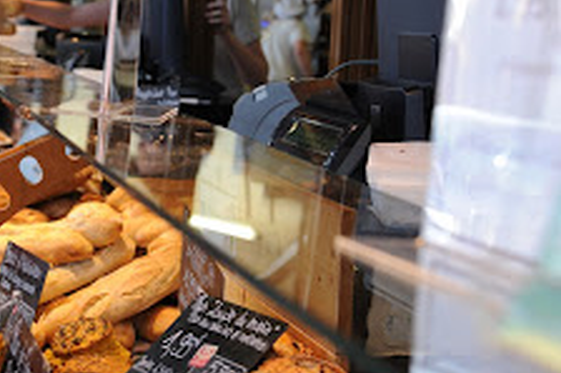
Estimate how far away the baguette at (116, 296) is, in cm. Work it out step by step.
Endpoints: (38, 342), (181, 262)
Physical size ~ 21.6 cm
Size in the image = sqrt((181 - 38)**2 + (342 - 262)**2) = 164 px
Focal length ~ 1130 px
Distance = focal length * physical size / size in the image = 1130 * 21.6 / 164 = 148.8 cm
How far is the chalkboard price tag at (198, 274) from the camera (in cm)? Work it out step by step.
Endpoints: (188, 239), (182, 310)
Physical size ~ 9.0 cm
Size in the image = sqrt((188 - 182)**2 + (310 - 239)**2) = 71 px
Distance = focal length * physical size / size in the image = 1130 * 9.0 / 71 = 143.2 cm
